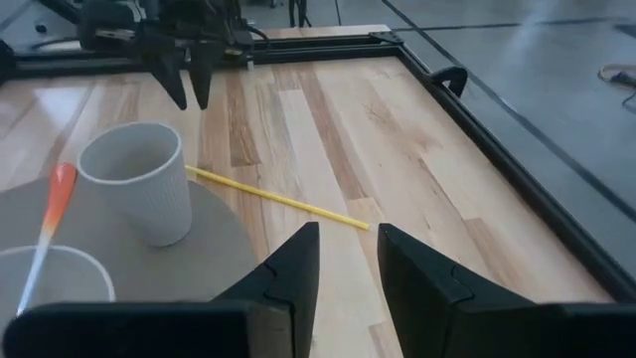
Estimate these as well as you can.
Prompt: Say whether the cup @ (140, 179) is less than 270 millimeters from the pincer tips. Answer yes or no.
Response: Yes

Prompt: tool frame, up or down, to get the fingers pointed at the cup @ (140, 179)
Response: Down

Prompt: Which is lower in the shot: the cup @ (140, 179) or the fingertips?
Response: The fingertips

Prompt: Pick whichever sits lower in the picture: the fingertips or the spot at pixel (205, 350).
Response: The spot at pixel (205, 350)

